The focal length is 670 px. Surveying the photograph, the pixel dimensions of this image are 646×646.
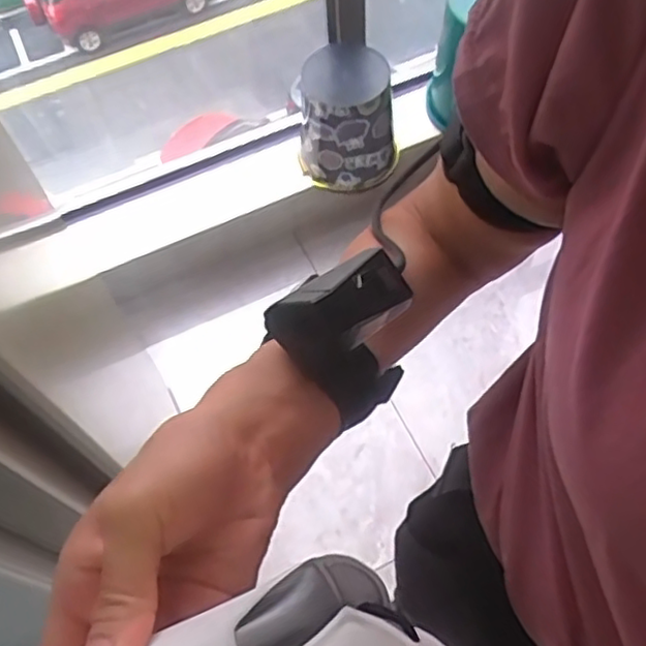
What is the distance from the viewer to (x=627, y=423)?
211mm

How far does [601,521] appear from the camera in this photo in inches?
9.13

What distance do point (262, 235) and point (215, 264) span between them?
13.2 cm

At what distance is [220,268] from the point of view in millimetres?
1652

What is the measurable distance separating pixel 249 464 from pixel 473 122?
0.159 metres

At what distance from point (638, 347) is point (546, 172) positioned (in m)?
0.080

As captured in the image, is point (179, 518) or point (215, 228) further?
point (215, 228)

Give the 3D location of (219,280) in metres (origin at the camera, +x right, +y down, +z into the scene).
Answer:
(-0.258, -0.106, 1.682)

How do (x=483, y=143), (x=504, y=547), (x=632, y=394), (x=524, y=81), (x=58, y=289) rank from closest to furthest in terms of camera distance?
(x=632, y=394), (x=524, y=81), (x=483, y=143), (x=504, y=547), (x=58, y=289)

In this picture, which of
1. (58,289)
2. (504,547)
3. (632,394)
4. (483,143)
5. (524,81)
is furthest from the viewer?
(58,289)

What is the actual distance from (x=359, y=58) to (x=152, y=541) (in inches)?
54.70

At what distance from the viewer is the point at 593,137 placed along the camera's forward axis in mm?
218

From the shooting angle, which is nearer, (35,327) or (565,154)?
(565,154)

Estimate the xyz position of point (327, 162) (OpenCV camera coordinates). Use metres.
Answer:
(0.009, -0.347, 1.457)

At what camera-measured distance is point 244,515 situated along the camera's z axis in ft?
0.832

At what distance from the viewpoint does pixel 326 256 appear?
1.533 meters

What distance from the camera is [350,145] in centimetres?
141.1

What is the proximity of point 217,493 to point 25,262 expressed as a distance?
131.3cm

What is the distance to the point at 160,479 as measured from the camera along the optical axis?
23.2 centimetres

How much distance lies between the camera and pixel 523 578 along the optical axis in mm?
346

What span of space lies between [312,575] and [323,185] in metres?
1.363

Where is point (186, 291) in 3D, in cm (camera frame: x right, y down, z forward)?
(-33.4, -7.6, 165.1)

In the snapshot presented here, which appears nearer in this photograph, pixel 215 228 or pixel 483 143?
pixel 483 143
